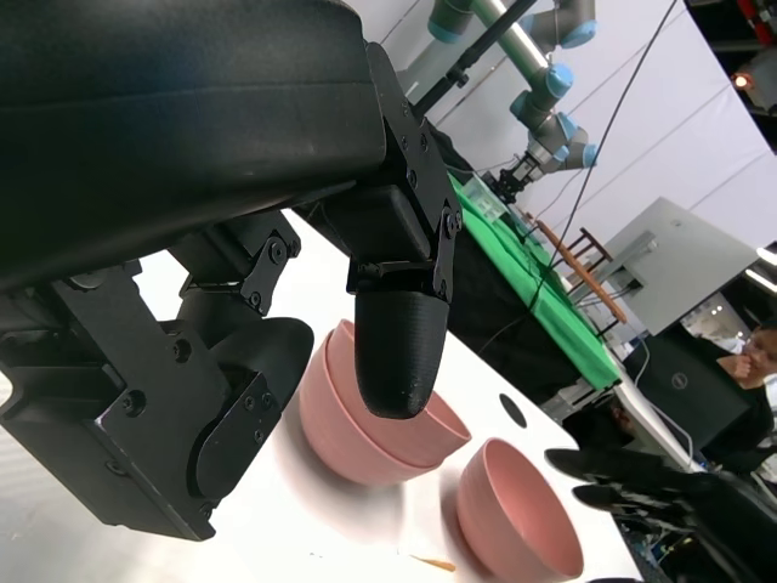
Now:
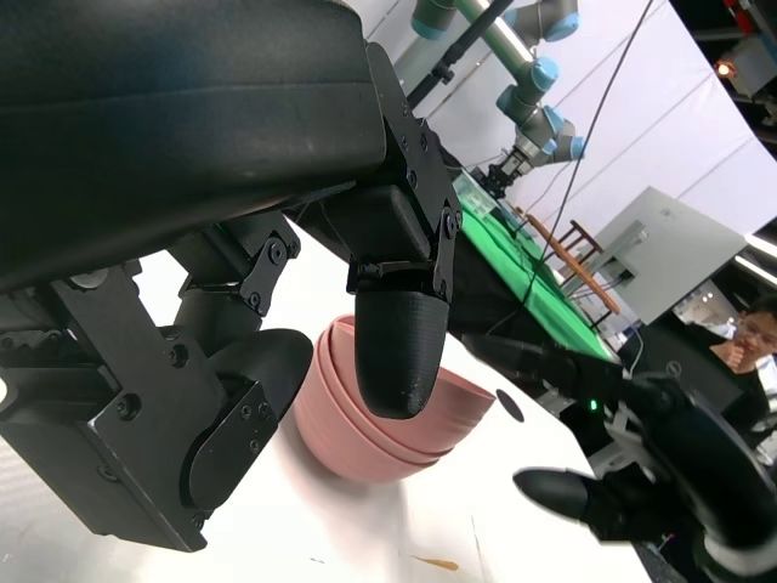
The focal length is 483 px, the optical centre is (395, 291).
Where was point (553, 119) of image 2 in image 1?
[566, 126]
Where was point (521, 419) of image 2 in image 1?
[524, 425]
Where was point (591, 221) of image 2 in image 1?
[601, 229]
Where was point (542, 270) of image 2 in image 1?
[549, 276]
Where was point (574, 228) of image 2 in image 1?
[584, 236]
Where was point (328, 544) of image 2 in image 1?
[328, 541]
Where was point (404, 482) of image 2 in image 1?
[405, 485]
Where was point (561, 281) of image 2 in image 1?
[569, 288]
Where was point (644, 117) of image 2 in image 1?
[658, 126]
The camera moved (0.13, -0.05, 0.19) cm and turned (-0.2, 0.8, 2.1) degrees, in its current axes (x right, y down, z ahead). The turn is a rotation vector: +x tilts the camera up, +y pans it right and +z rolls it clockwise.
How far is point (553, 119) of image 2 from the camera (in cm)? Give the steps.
Match in image 1: (566, 126)
Lens distortion: small
Corrected for the turn = (566, 126) rotated by (0.2, -0.8, -2.1) degrees = (552, 119)
Disparity in x = 552 − 553 = -1 px, too small to triangulate
Estimated depth ≈ 134.0 cm
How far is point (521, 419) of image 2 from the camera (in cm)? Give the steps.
Match in image 1: (524, 425)
Lens distortion: small
Corrected for the turn = (524, 425) rotated by (0.2, -0.8, -2.1) degrees = (521, 418)
Disparity in y = 418 − 419 = -1 px, too small to triangulate
Estimated depth ≈ 68.3 cm
